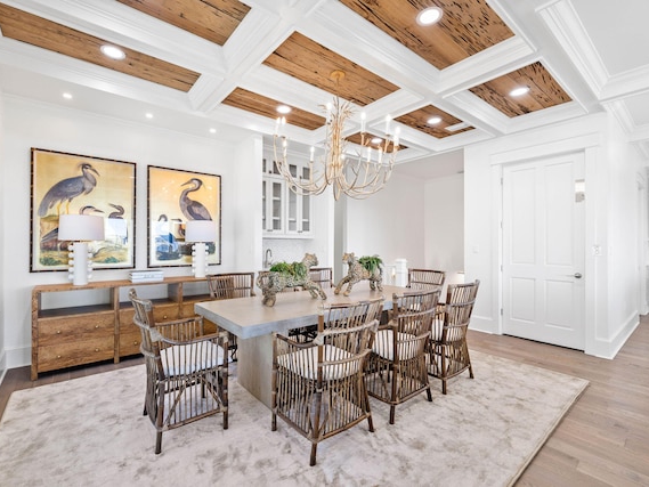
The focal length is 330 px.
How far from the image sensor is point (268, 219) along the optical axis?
491 cm

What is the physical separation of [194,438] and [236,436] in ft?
0.88

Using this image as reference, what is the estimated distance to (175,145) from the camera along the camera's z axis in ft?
14.0

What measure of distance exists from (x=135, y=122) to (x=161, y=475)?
3.70 m

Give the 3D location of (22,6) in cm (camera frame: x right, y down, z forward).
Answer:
(-191, -150, 205)

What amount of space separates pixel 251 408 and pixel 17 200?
3.13 metres

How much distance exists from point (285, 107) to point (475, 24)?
209 cm

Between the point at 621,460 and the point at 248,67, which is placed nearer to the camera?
the point at 621,460

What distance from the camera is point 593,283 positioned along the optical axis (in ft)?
12.9

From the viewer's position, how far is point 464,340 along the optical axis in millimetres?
3127

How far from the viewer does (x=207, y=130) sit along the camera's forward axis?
13.8 feet

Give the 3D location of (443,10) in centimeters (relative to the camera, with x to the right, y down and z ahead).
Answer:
(81, -160, 233)

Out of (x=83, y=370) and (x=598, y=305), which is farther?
(x=598, y=305)

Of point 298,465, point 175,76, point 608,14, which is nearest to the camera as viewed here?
point 298,465

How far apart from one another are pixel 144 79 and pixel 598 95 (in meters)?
4.50

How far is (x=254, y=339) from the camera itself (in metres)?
2.75

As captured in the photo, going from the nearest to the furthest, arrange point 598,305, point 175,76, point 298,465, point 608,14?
1. point 298,465
2. point 608,14
3. point 175,76
4. point 598,305

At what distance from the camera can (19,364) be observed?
3.26 m

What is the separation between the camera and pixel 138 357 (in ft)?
11.8

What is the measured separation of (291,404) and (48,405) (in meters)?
1.94

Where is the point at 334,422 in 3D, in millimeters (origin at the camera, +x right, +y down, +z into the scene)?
(62, 1143, 2138)

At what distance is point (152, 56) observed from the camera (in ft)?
8.97

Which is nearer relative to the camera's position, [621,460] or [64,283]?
[621,460]
